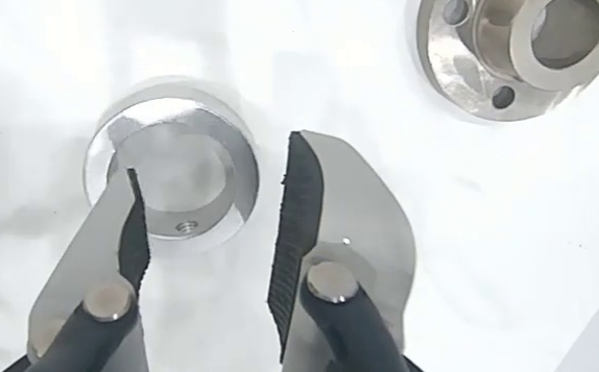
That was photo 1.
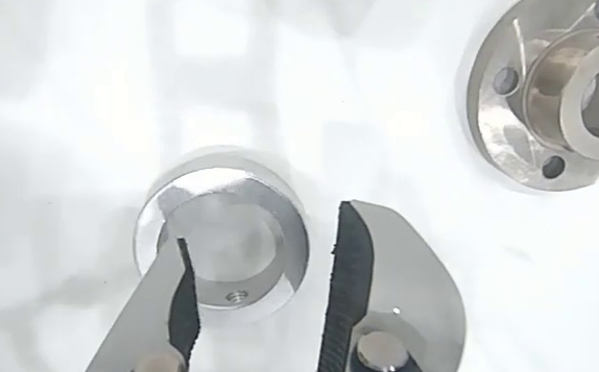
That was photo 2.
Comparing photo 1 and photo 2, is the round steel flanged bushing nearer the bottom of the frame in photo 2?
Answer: yes
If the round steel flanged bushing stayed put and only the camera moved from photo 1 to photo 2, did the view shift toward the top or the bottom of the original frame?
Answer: the top
